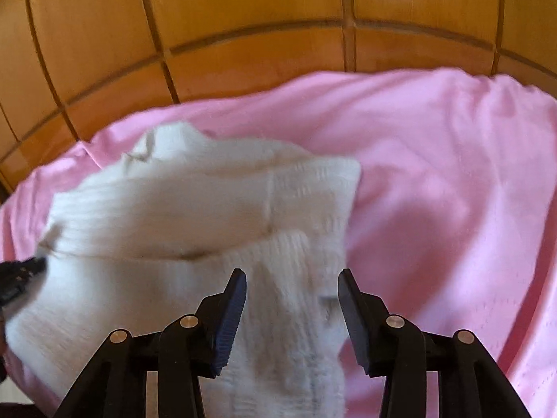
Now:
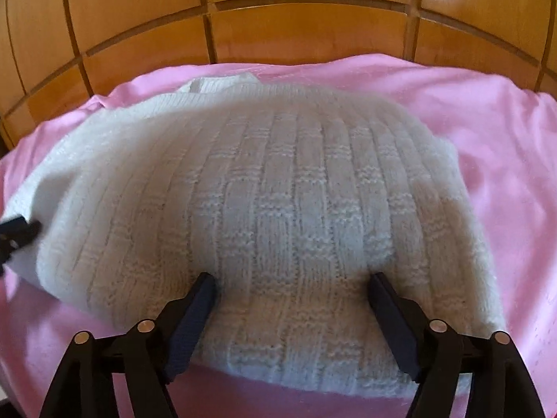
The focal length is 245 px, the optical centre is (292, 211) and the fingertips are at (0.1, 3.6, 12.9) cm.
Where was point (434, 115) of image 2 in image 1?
[356, 131]
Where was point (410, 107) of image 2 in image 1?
[333, 127]
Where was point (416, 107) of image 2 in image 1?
[341, 125]
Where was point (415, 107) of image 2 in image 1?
[339, 126]
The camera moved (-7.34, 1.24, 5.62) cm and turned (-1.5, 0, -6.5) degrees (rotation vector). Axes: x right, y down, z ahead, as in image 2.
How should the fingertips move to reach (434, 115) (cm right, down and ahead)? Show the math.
In image 1: (356, 131)
Lens distortion: too large to triangulate
Estimated depth ≈ 23.9 cm
Right of the camera ≈ 17.0 cm
Down from the camera ≈ -11.4 cm
Offset = (right, down, depth) - fingertips = (17.0, -11.4, 23.9) - (0.1, 3.6, 12.9) = (16.9, -15.0, 11.0) cm
Is that point where the fingertips would close? no
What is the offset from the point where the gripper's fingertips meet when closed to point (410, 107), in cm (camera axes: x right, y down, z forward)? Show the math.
In image 1: (333, 127)
Lens distortion: too large to triangulate
Estimated depth ≈ 25.0 cm
Right of the camera ≈ 14.3 cm
Down from the camera ≈ -12.6 cm
Offset = (right, down, depth) - fingertips = (14.3, -12.6, 25.0) - (0.1, 3.6, 12.9) = (14.2, -16.2, 12.1) cm
Is that point where the fingertips would close? no
